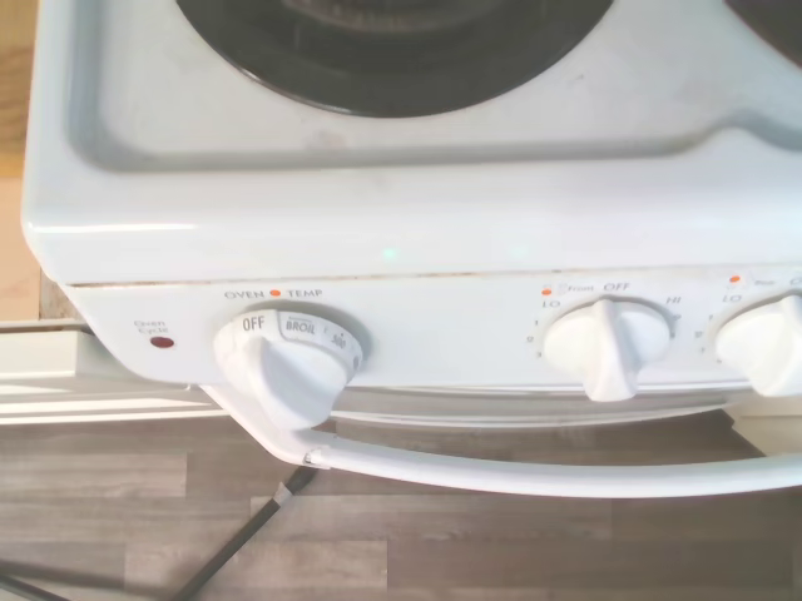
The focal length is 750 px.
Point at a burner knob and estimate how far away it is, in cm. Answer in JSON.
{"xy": [608, 349], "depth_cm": 29.4}
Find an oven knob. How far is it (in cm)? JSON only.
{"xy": [286, 363], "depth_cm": 29.8}
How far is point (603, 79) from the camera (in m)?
0.278
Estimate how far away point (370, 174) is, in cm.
26.2
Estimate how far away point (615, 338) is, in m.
0.297
